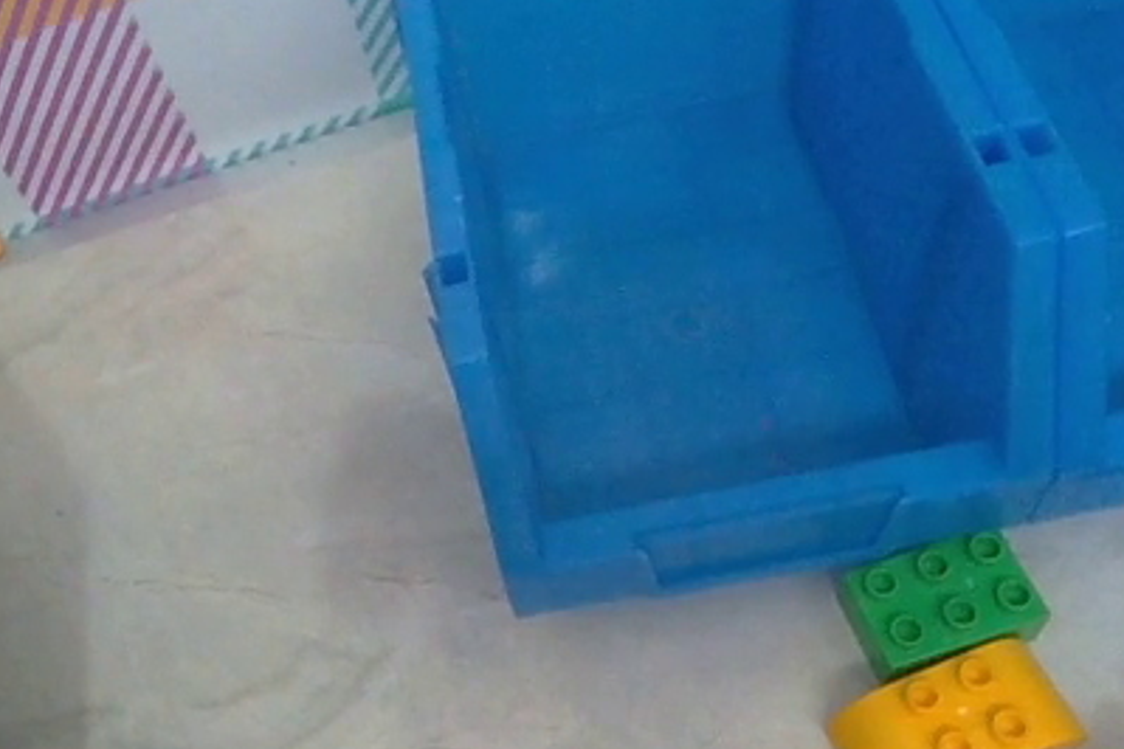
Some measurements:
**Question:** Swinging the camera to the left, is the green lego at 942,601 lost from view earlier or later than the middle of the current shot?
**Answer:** earlier

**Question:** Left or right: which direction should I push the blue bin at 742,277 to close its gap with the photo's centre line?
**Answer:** left

